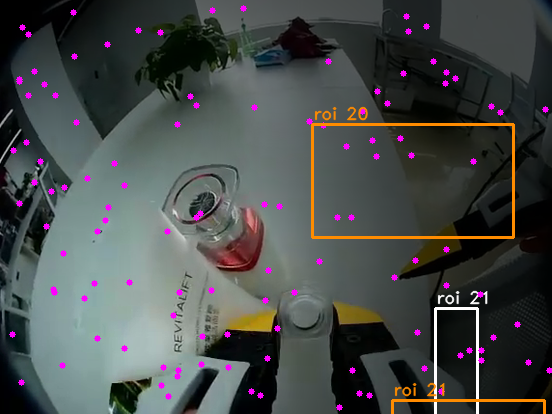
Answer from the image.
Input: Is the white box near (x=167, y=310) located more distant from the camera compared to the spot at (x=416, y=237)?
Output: no
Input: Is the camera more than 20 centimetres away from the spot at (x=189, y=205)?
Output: no
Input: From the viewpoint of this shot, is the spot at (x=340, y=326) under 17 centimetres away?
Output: yes
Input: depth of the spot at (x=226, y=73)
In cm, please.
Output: 77.1
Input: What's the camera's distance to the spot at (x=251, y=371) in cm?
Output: 5.3
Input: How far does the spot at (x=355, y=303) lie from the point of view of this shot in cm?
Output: 19.1
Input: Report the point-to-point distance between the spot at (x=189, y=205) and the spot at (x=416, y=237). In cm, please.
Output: 25.8
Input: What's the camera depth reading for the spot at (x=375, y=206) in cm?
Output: 25.6
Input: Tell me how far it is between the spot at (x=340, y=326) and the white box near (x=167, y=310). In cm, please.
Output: 6.8
